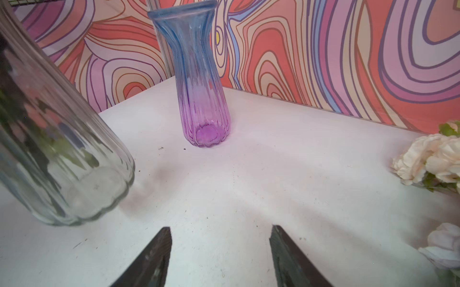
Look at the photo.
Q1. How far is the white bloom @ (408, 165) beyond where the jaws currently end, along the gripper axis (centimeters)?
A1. 11.9

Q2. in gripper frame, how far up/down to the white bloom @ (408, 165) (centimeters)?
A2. down: 3.8

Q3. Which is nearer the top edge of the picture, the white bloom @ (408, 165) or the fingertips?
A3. the white bloom @ (408, 165)

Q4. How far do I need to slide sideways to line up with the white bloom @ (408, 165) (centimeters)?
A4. right: 26.0

